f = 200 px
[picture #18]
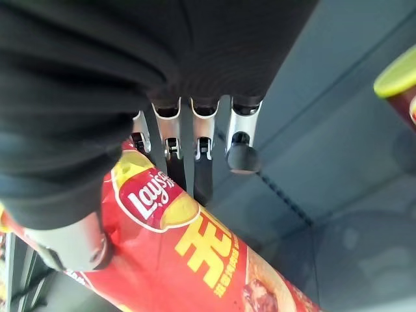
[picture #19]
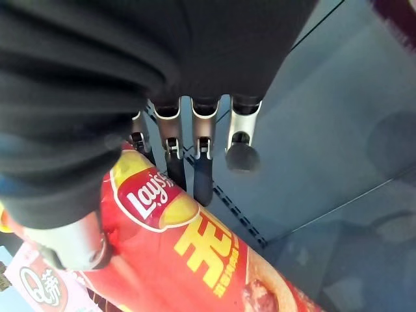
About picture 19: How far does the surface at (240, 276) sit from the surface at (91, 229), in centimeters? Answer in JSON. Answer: {"result_cm": 6.6}
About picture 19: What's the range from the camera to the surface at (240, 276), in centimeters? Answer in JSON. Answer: {"result_cm": 9.3}
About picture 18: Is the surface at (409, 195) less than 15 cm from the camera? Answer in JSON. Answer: {"result": false}
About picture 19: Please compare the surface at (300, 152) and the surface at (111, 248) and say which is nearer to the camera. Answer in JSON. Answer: {"result": "surface at (111, 248)"}
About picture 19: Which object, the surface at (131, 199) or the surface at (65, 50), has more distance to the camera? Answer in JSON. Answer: {"result": "surface at (131, 199)"}
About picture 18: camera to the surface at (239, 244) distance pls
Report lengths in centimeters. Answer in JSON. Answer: {"result_cm": 10.2}
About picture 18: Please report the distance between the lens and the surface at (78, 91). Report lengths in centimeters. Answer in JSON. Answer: {"result_cm": 4.9}
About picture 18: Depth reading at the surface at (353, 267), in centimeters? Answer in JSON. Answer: {"result_cm": 33.8}
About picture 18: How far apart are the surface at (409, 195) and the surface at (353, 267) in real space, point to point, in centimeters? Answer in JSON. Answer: {"result_cm": 16.8}
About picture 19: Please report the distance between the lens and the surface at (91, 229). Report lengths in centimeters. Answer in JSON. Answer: {"result_cm": 6.9}
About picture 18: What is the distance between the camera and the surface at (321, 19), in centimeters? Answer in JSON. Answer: {"result_cm": 32.8}
